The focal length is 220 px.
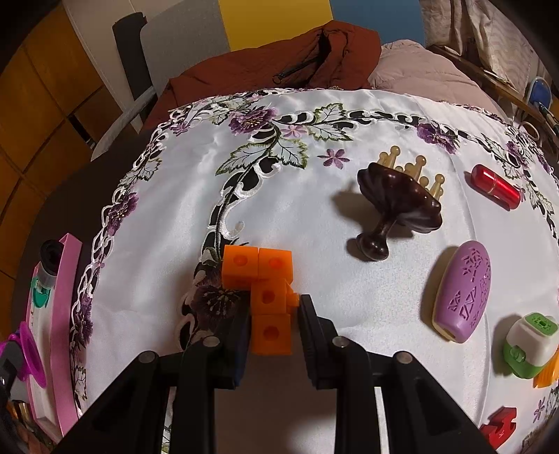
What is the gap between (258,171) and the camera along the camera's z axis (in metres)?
0.184

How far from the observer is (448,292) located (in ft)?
0.312

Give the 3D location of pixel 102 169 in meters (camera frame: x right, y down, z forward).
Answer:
(-0.338, -0.146, 0.302)

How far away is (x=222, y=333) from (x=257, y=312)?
25mm

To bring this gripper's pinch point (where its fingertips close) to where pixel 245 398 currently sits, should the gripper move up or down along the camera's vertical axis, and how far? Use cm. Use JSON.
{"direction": "down", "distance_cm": 5.8}

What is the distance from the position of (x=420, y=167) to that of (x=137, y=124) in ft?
5.148

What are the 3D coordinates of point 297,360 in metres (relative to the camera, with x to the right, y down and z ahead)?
(0.013, 0.068, 0.112)

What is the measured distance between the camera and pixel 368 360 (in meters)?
0.063

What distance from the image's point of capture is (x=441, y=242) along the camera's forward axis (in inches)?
5.04

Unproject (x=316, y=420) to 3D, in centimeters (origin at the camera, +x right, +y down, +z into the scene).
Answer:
(2.4, 10.3, 9.2)

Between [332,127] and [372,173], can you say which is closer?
[372,173]

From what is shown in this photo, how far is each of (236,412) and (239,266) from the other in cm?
9.3

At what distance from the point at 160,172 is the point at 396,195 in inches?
9.64

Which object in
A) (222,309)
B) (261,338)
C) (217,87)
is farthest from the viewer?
(217,87)

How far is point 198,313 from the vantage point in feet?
0.441

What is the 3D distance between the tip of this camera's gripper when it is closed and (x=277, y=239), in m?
0.046

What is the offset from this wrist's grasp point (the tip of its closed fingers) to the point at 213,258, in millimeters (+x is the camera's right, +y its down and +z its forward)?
(-45, -26, 22)

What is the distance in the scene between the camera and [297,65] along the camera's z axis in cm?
40.0

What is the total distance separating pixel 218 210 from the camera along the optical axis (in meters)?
0.175

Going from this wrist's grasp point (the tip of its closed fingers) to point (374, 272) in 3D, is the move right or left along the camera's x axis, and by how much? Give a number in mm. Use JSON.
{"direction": "right", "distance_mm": 64}

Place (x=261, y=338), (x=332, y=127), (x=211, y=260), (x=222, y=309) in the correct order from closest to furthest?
(x=261, y=338)
(x=222, y=309)
(x=211, y=260)
(x=332, y=127)

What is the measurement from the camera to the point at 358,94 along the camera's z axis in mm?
239

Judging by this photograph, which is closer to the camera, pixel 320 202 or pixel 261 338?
pixel 261 338

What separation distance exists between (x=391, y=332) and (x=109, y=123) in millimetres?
1498

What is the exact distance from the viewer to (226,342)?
0.077 meters

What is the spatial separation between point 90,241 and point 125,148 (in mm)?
209

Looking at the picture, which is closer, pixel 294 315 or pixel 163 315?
pixel 294 315
